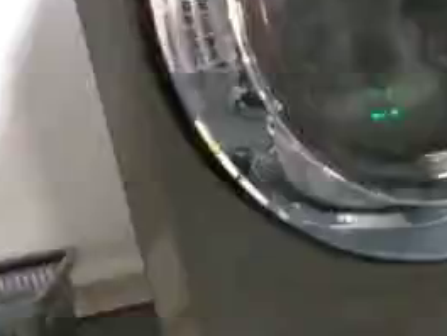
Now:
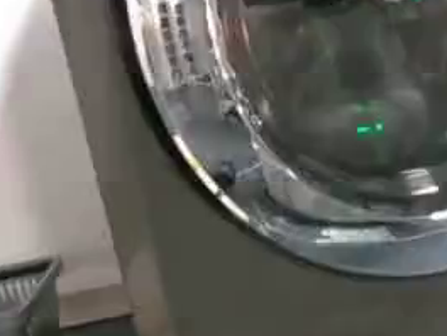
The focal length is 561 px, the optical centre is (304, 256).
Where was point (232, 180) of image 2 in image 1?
[249, 166]
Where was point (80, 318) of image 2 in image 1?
[97, 307]
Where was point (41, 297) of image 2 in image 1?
[57, 287]
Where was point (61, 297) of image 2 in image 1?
[77, 287]
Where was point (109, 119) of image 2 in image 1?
[129, 106]
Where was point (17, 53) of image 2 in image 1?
[29, 45]
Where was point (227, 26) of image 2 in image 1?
[248, 10]
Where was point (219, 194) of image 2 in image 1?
[239, 179]
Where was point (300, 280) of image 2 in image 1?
[320, 266]
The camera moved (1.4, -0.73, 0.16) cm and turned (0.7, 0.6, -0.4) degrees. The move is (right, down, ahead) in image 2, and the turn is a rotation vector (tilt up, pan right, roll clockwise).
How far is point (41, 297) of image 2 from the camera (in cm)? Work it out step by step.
Match in image 1: (57, 287)
Lens distortion: small
Corrected for the turn = (57, 287) rotated by (-0.7, -0.6, 0.4) degrees = (50, 292)
Disparity in x = 50 - 41 = 9 px, too small to triangulate
Depth ≈ 94.2 cm
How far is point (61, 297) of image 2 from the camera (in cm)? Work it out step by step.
Match in image 1: (77, 287)
Lens distortion: small
Corrected for the turn = (77, 287) rotated by (-0.7, -0.6, 0.4) degrees = (70, 292)
Disparity in x = 70 - 61 = 9 px, too small to triangulate
Depth ≈ 130.0 cm
